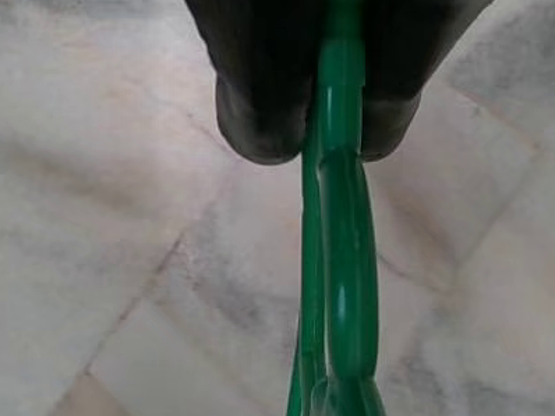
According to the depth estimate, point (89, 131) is 60.8 centimetres from the camera.
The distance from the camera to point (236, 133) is 8.5 centimetres.
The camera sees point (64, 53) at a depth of 60.2 centimetres.
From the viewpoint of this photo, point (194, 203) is 61.5 centimetres away.
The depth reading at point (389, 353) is 63.2 centimetres.
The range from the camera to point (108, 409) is 63.0 centimetres.
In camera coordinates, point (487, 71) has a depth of 60.4 centimetres.
